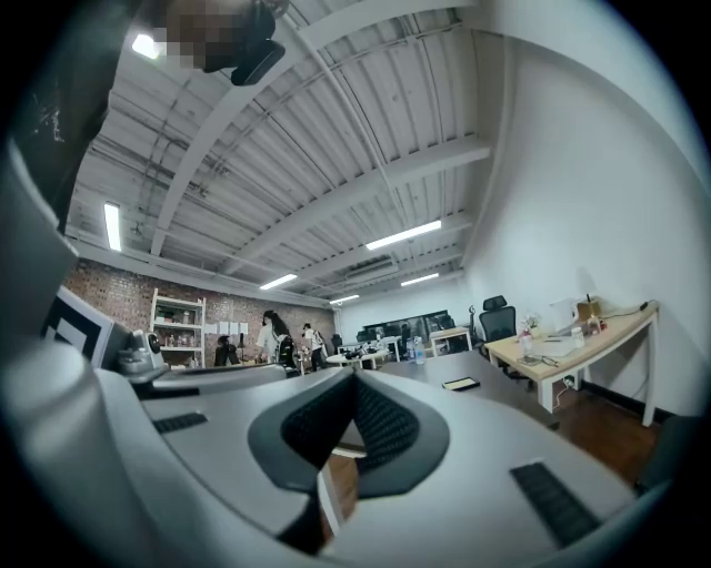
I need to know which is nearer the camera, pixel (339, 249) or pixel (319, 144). pixel (319, 144)
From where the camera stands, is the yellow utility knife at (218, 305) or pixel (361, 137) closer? I can't find the yellow utility knife in this picture.
